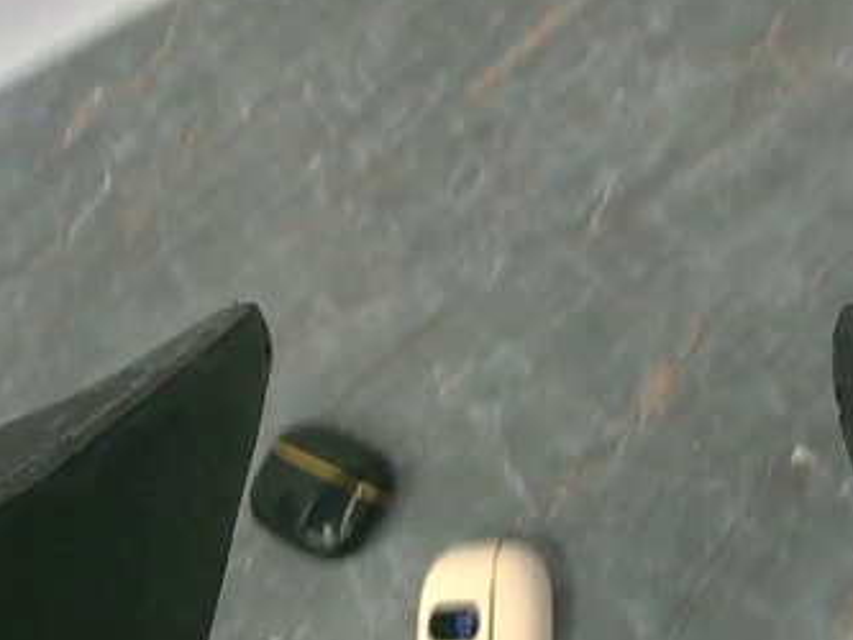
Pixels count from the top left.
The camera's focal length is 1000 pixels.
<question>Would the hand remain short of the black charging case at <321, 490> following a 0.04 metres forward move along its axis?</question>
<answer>yes</answer>
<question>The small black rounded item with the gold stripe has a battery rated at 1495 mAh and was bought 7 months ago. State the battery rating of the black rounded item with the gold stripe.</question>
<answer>1495 mAh</answer>
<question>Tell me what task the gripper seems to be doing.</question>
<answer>Reaching to pick up a small object</answer>
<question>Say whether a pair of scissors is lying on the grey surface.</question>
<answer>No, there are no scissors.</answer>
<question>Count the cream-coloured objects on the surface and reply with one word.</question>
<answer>One</answer>
